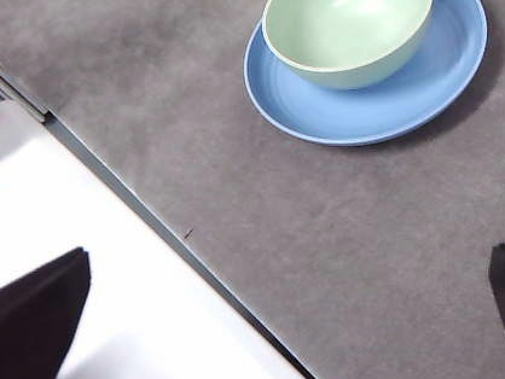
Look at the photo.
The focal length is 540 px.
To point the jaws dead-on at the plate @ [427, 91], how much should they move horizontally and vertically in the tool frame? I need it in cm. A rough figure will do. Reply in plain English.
To line the gripper up with the plate @ [427, 91] in its own frame, it should move 11 cm to the right and 5 cm down.
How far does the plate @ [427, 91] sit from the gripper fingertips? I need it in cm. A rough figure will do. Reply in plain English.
The plate @ [427, 91] lies roughly 32 cm from the fingertips.
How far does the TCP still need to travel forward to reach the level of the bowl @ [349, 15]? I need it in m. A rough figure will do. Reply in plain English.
Along the tool axis, the bowl @ [349, 15] sits beyond the tool tip by 0.38 m.
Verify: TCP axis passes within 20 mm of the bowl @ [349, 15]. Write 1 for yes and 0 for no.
0
